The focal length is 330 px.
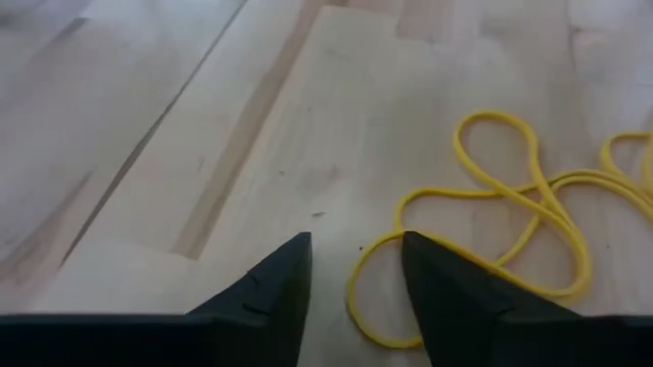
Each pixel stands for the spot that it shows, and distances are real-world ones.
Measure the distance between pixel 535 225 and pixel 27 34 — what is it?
0.757ft

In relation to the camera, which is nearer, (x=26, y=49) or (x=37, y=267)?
(x=37, y=267)

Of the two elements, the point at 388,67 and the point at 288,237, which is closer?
the point at 288,237

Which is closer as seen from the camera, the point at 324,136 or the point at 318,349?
the point at 318,349

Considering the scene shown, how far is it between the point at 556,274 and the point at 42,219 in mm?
161

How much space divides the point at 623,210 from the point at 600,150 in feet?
0.08

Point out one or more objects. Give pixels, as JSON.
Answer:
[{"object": "yellow bands", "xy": [381, 241]}]

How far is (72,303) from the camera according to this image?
0.09 meters

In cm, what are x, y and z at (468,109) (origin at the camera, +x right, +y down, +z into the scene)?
(5.4, -3.0, 12.7)

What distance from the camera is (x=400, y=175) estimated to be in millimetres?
114

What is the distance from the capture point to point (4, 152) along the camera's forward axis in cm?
12.0

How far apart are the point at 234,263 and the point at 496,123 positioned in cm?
10.6

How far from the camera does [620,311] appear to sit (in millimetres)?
90

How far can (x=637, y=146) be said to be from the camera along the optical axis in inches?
4.57

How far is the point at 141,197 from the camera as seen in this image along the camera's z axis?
109 mm

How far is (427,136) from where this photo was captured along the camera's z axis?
122mm

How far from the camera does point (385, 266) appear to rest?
0.326 ft

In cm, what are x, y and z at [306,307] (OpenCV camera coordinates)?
(-0.6, 3.3, 9.1)
